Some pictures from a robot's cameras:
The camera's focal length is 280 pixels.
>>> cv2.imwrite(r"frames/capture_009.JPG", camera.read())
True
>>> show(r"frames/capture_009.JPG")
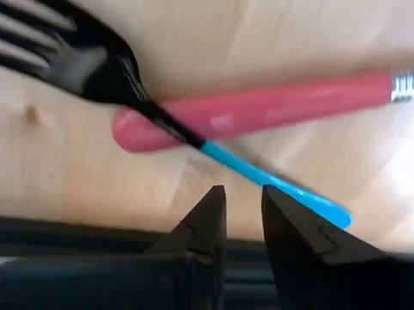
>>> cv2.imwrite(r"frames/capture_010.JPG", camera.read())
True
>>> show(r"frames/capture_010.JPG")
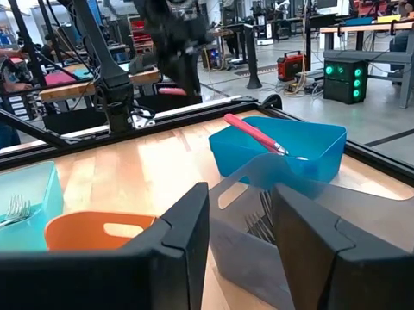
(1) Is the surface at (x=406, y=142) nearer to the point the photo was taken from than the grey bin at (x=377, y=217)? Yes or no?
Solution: no
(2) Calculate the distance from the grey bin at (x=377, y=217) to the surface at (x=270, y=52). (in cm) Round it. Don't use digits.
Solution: five hundred fifty-six centimetres
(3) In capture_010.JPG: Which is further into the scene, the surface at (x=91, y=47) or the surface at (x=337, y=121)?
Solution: the surface at (x=337, y=121)
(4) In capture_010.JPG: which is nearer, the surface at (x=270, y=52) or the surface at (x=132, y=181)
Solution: the surface at (x=132, y=181)
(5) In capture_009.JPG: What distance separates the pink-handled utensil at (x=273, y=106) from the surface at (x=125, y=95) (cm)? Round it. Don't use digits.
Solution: five centimetres
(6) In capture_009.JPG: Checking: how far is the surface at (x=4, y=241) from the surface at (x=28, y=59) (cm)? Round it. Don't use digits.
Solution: eight centimetres
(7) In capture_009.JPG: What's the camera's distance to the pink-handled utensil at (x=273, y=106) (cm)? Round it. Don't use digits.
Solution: ten centimetres
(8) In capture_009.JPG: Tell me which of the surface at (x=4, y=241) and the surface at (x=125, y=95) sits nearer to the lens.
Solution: the surface at (x=125, y=95)
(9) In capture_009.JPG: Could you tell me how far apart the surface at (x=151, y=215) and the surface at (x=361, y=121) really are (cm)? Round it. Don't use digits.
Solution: eleven centimetres
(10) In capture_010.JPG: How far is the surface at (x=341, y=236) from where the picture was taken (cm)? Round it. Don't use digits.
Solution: seven centimetres
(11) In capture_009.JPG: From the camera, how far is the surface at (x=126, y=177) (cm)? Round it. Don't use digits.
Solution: twelve centimetres
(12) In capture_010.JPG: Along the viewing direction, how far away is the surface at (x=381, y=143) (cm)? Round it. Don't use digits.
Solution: two hundred thirty-six centimetres
